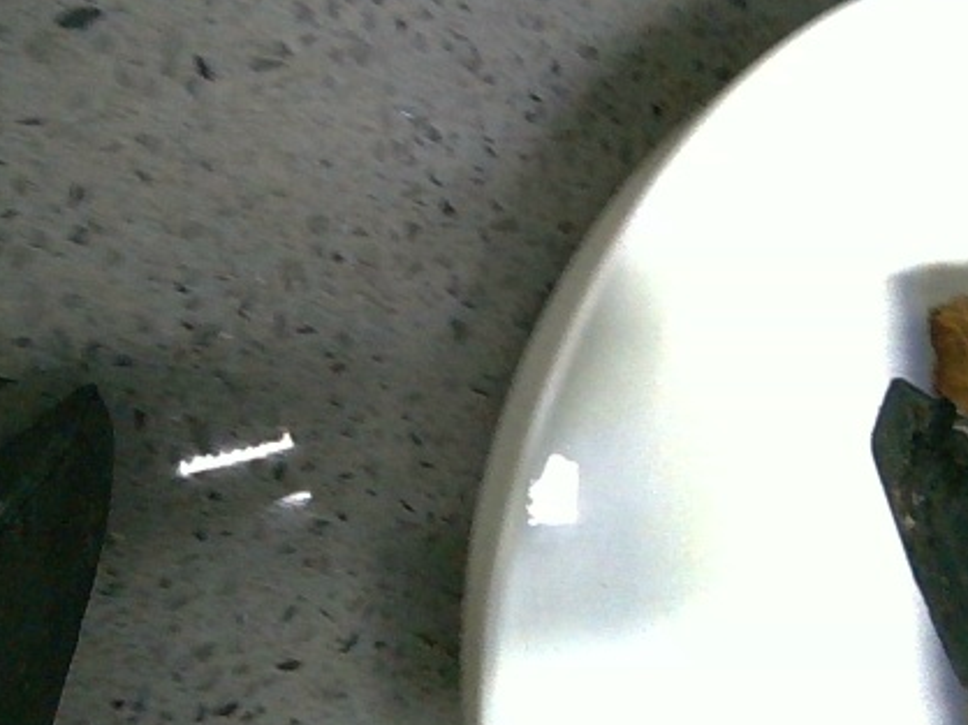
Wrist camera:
Measured only along the gripper's pointing direction, how far away from the fingertips is the plate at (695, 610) (metres)?
=> 0.009
tell me up or down in the wrist image to point at the plate
=> down
The plate sideways from the fingers: how far (metres)?
=> 0.033 right
